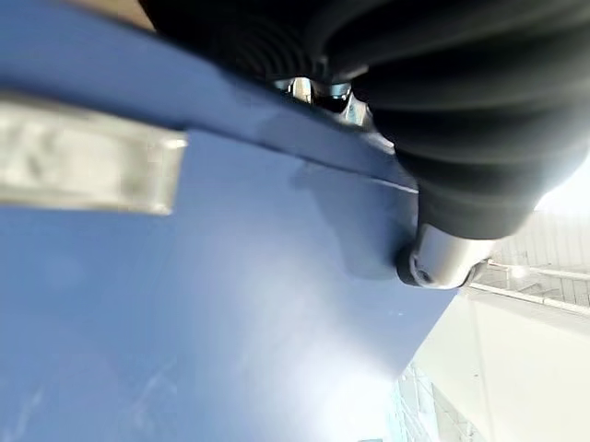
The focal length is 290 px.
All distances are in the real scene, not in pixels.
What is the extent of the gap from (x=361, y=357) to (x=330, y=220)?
8.4 centimetres

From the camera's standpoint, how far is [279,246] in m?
0.087

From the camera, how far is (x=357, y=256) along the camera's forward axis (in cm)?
10.7

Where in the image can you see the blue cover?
(185,303)

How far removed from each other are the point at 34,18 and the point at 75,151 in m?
0.020

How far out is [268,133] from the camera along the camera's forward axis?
0.070 metres

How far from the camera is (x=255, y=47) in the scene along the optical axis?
0.075 metres

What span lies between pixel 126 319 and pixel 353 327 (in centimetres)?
8.9

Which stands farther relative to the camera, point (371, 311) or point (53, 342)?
point (371, 311)

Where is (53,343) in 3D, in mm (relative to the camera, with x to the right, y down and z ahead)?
(-57, 24, 65)

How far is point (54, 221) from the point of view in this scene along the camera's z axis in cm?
5.5

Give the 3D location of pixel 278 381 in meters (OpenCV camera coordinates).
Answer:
(-0.009, 0.057, 0.114)

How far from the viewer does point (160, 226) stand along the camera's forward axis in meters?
0.065

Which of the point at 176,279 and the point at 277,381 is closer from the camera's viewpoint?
the point at 176,279

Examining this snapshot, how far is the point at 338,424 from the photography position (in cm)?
15.2

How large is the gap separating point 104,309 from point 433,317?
0.151 m

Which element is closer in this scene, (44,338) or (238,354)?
(44,338)

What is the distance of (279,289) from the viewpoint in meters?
0.094
